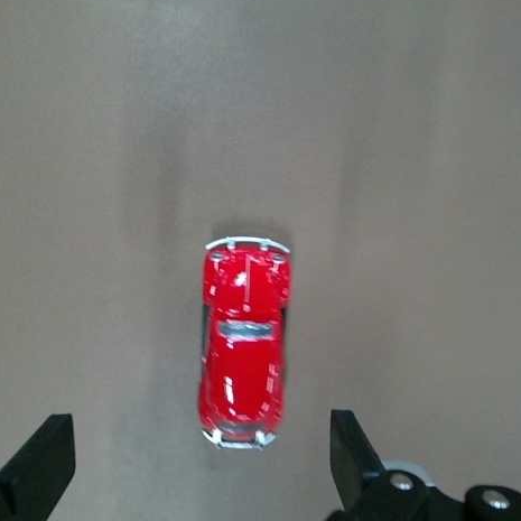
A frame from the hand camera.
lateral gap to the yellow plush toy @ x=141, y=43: not visible
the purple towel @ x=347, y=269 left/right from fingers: not in this picture
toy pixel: x=244, y=342
